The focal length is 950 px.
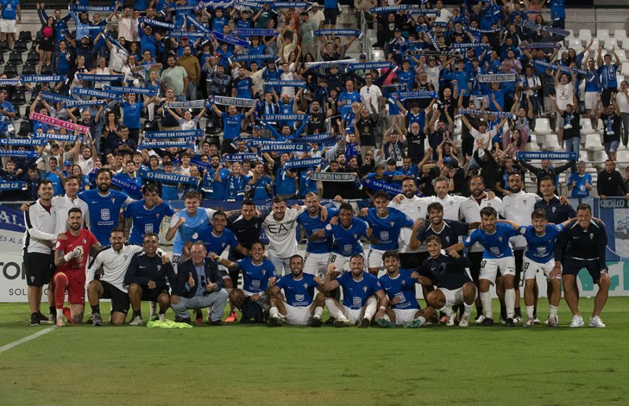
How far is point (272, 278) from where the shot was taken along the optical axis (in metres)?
14.5

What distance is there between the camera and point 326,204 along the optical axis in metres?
17.8

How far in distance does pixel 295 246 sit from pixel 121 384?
706 centimetres

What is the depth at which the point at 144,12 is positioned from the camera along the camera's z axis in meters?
27.5

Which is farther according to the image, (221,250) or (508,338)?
(221,250)

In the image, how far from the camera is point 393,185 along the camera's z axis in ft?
62.2

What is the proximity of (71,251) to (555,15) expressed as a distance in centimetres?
1965

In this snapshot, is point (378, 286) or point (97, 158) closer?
point (378, 286)

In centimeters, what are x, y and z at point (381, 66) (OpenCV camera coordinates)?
(171, -349, 2423)

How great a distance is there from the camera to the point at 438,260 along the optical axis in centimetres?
1412

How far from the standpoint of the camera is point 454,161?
67.4ft

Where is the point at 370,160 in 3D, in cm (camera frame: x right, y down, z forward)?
(124, -93, 2083)

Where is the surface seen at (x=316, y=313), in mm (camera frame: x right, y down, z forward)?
(26, 1659, 14289)

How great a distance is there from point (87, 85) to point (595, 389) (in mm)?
18977

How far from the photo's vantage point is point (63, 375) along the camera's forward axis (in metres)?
9.28

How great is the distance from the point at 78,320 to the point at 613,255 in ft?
36.9

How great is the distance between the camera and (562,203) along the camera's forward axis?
14594mm

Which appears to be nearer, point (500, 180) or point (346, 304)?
point (346, 304)

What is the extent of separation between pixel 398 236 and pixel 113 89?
35.5ft

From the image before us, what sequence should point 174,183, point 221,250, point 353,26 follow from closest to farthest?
point 221,250 → point 174,183 → point 353,26

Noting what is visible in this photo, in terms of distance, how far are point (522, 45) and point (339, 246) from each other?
1420 centimetres

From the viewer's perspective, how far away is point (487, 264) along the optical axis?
46.8ft

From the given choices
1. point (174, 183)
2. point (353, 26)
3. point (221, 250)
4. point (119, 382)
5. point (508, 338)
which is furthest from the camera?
point (353, 26)
